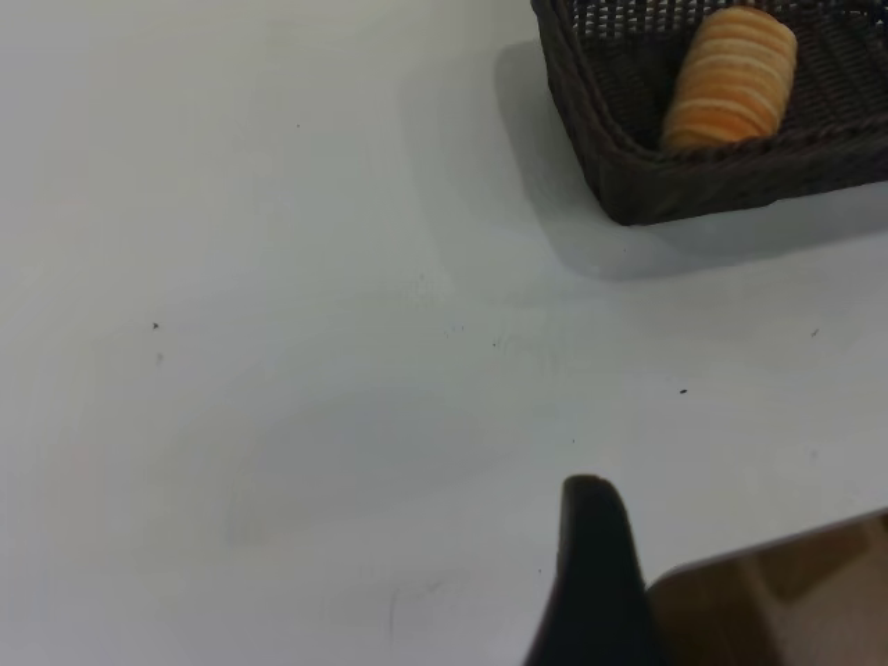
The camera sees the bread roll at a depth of 19.0 inches.
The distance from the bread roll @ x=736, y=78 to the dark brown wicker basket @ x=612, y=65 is 4.3 inches.
